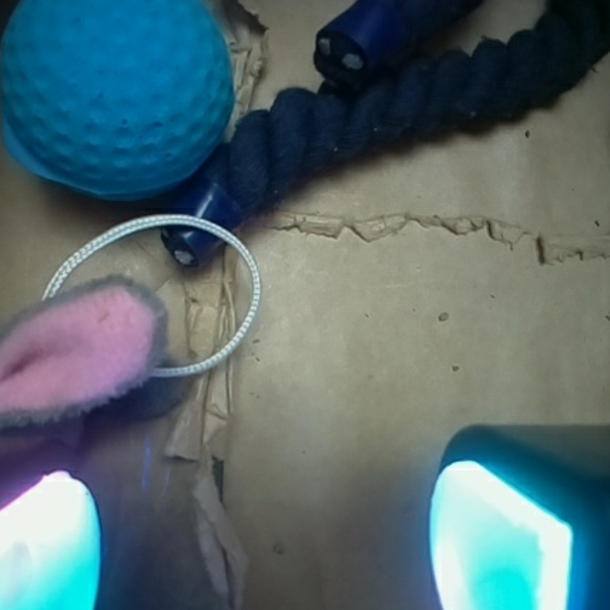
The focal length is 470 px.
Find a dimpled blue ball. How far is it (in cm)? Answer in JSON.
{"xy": [117, 74], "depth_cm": 6.8}
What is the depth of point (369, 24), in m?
0.082
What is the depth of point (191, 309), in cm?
9.8
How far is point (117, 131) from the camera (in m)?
0.071
